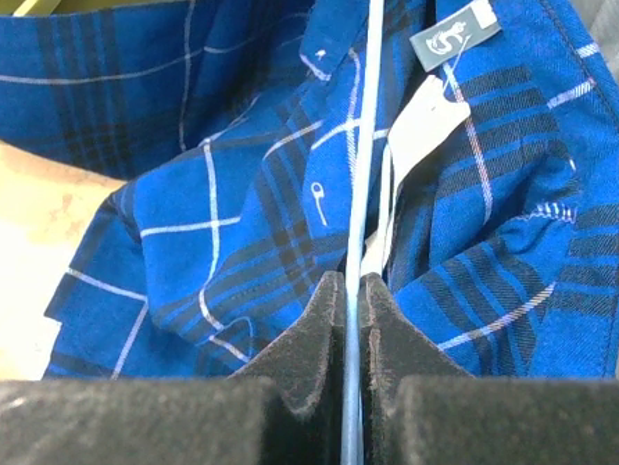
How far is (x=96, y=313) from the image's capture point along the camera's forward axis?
32.8 centimetres

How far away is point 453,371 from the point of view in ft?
0.27

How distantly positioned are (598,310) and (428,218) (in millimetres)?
70

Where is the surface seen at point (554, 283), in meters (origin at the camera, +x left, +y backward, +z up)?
(-0.090, -0.194, -0.019)

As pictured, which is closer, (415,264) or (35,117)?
(415,264)

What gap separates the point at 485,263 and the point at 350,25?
0.13m

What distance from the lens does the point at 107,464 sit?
0.03 metres

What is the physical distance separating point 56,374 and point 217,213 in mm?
130

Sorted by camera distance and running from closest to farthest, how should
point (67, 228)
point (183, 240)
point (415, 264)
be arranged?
point (415, 264) → point (183, 240) → point (67, 228)

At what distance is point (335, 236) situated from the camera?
0.775 ft

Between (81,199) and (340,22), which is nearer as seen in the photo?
(340,22)

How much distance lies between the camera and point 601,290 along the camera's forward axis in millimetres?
173

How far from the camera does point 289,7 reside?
0.36 meters

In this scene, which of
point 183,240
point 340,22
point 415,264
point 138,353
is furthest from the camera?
point 138,353

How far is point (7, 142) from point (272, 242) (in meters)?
0.20

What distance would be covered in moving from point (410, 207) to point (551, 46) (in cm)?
7.8

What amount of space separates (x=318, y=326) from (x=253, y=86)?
304 millimetres

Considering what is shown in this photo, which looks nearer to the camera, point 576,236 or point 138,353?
point 576,236

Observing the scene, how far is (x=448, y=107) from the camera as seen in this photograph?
210mm

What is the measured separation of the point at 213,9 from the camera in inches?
13.05

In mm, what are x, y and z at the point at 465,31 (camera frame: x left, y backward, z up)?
(-62, -210, 80)

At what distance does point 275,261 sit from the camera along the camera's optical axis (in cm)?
26.1

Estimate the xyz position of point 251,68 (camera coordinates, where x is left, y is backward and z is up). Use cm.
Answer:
(3.9, -37.9, 11.3)
